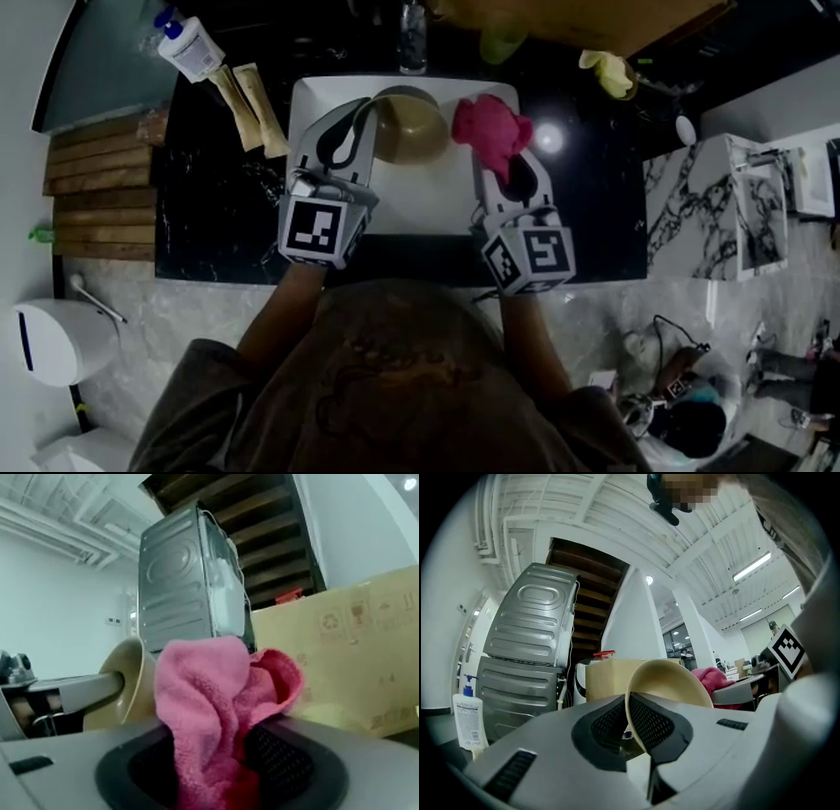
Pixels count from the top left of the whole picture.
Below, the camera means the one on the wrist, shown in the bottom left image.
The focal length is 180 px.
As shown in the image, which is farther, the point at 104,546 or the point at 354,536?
the point at 104,546

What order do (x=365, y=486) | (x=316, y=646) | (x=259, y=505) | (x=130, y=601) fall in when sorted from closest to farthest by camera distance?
(x=316, y=646) < (x=365, y=486) < (x=259, y=505) < (x=130, y=601)

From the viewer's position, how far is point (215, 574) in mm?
841

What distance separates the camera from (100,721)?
0.167m

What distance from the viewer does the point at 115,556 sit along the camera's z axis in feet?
6.516

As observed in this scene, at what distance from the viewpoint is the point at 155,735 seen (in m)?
0.076

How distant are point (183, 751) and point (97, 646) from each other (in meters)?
2.444

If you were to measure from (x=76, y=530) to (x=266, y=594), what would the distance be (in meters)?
2.352

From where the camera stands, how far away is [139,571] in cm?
101.1

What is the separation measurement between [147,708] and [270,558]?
1898mm

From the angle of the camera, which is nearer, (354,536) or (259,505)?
(354,536)

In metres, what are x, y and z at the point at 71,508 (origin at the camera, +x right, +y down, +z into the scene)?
(-1.562, -1.397, 1.349)

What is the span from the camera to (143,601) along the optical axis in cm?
96.6

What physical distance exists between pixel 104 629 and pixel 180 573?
185.0cm

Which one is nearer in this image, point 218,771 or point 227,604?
point 218,771

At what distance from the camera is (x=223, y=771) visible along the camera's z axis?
0.308 feet

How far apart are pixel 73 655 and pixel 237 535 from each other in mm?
2245

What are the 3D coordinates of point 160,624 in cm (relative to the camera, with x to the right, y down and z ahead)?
(-25.3, -9.0, 89.2)

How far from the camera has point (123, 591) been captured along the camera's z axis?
2.519 m

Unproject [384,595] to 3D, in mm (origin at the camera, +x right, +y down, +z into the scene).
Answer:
(351, -83, 253)

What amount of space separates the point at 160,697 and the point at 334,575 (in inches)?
70.09

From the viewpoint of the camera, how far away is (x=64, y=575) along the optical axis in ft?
5.732

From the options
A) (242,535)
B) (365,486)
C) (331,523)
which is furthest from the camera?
(242,535)
